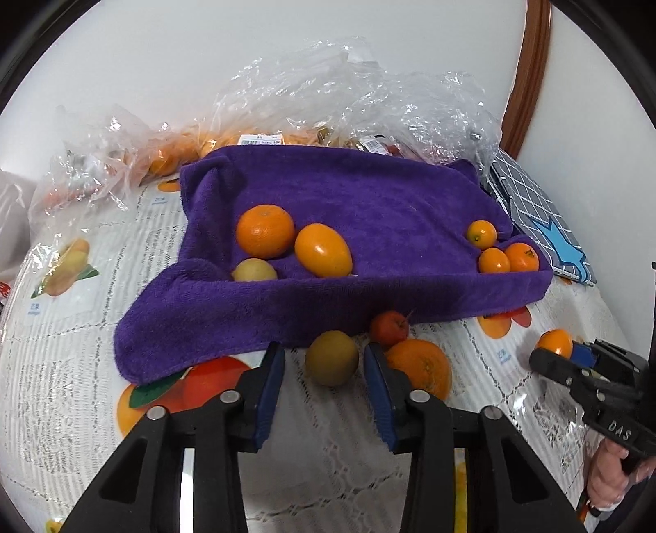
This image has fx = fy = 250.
(1) How far are the small red fruit at pixel (390,328) and the yellow-green fruit at pixel (331,359) from each other in centimeters?
Solution: approx 3.9 centimeters
(2) Give me the range from the camera to the small red fruit at pixel (390,328). I need it in centimeters.
Solution: Close to 13.2 centimeters.
(3) Find the distance between the yellow-green fruit at pixel (331,359) and the camera. I need it in centimeters.
Solution: Roughly 11.4 centimeters from the viewpoint.
(4) Depth ordering question: the spot at (375,228) in front of the spot at (440,417) relative to the camera? (yes/no)
Solution: No
(5) the purple towel at pixel (369,213) vs the spot at (272,124), which is further away
Solution: That would be the spot at (272,124).
(6) How far from the camera would you say the spot at (266,112) is in centimeters?
Solution: Maybe 28.5 centimeters.
(7) I'd like the distance from the camera to the spot at (453,182). I need it in centimeters.
Solution: Somewhere near 30.4 centimeters.
(8) Which one is less deep in the scene, the spot at (275,267) or the spot at (317,334)?
Solution: The spot at (317,334) is in front.
